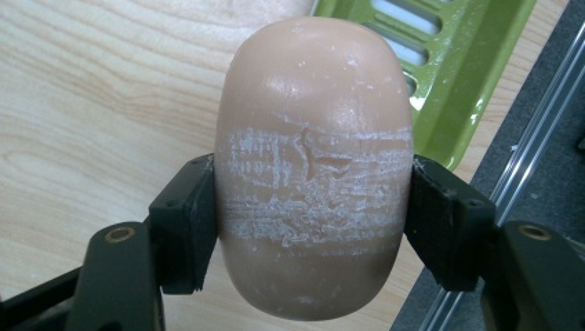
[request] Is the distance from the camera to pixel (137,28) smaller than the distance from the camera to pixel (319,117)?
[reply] No
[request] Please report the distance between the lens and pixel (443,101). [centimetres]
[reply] ~16.3 centimeters
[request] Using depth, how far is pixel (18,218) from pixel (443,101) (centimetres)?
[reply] ~24.6 centimeters
